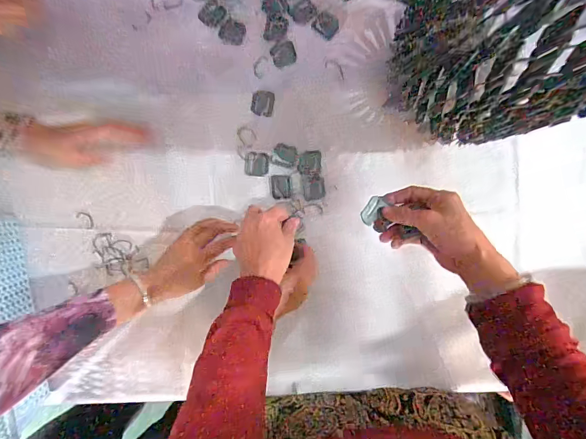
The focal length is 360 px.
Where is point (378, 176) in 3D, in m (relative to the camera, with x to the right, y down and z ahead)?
(0.142, -0.071, 0.601)

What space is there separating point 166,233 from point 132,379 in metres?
0.264

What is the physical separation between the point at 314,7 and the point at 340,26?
51 mm

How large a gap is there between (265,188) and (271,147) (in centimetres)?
6.7

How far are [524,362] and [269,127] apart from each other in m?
0.456

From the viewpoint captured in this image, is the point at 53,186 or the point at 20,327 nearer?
the point at 20,327

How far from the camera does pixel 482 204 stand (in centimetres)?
59.3

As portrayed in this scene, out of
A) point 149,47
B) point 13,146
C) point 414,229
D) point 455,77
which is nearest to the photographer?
point 414,229

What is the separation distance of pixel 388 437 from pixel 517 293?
0.776 ft

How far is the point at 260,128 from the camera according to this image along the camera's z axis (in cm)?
59.3

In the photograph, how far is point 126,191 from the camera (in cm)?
59.2

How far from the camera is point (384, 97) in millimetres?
576

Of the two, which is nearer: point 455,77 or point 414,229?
point 414,229

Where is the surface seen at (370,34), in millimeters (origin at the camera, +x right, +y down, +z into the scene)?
(122, -293, 578)

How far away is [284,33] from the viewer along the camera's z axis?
58.3cm

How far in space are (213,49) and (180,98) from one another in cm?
9.7

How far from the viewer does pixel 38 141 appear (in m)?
0.538

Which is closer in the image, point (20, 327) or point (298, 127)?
point (20, 327)

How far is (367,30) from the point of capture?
579mm

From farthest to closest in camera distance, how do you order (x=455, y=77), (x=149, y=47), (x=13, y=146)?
(x=149, y=47), (x=13, y=146), (x=455, y=77)

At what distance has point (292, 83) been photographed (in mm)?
583

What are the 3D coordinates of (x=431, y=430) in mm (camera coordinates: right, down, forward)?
(167, 253, 438)

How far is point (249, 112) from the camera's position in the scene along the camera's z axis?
591 millimetres
